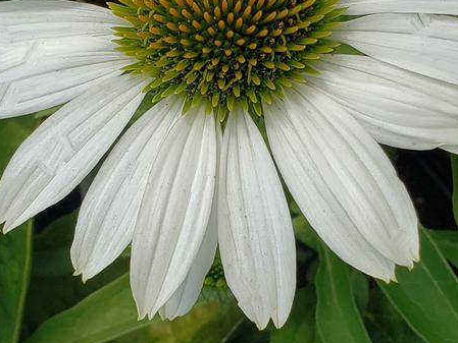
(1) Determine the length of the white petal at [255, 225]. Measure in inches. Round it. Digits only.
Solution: 1
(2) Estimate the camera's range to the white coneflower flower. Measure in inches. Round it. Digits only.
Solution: 8
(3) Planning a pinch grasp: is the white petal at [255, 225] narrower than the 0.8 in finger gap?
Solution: Yes
